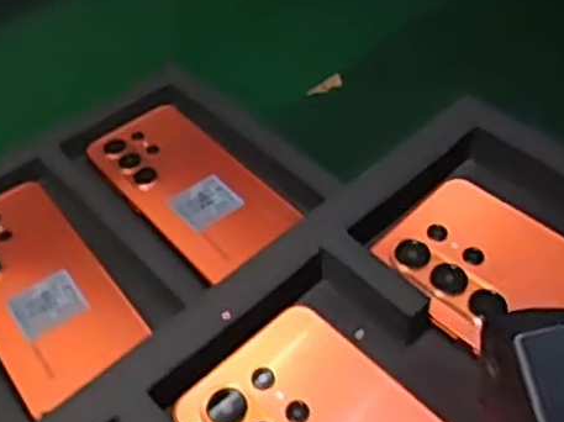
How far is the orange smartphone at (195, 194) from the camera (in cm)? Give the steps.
Edges: (130, 120), (260, 251)
True size across the line of sight: about 12.7 cm
Apparent size = sqrt((260 - 130)^2 + (251 - 120)^2) = 185 px
Focal length: about 770 px
Distance from the camera = focal length * true size / apparent size = 770 * 12.7 / 185 = 52.9 cm
